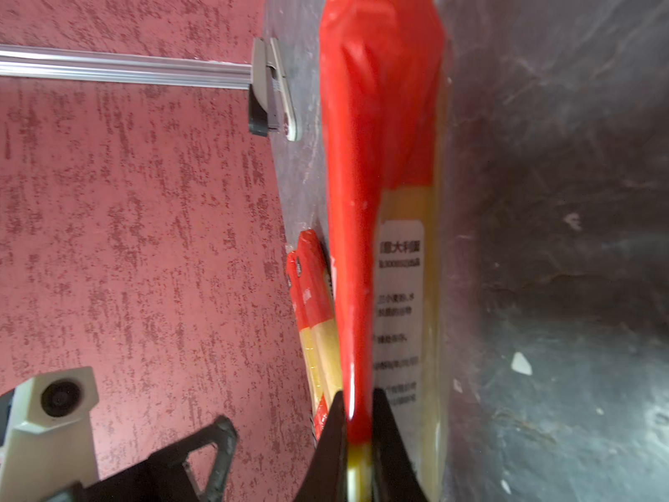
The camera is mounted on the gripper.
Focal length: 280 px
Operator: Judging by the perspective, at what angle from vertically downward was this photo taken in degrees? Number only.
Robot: 71
